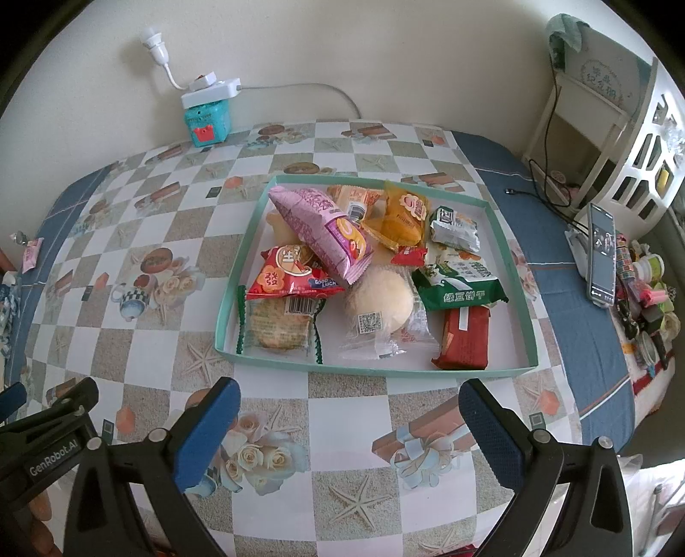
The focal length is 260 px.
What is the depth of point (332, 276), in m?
0.214
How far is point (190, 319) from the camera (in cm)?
23.2
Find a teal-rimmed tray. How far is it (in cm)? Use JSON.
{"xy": [512, 352], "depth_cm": 23.0}
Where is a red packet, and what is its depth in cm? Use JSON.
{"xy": [291, 271], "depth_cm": 20.3}
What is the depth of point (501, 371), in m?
0.198
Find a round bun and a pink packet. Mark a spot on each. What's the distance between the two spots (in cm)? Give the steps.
Round bun: at (381, 288), depth ≈ 20.8 cm
Pink packet: at (317, 221), depth ≈ 20.6 cm
Gap across the image ≈ 7.5 cm
Depth gap = 20.8 − 20.6 = 0.2 cm
Total distance = √(gap across the image² + depth gap²) = √(7.5² + 0.2²) = 7.5 cm
